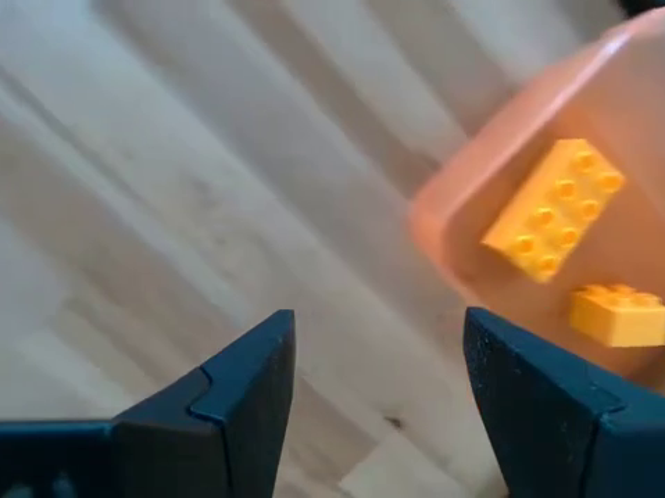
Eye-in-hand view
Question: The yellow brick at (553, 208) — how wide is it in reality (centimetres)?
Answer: 3.6 centimetres

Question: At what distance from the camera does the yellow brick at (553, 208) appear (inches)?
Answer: 8.3 inches

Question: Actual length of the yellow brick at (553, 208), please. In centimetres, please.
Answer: 6.4 centimetres

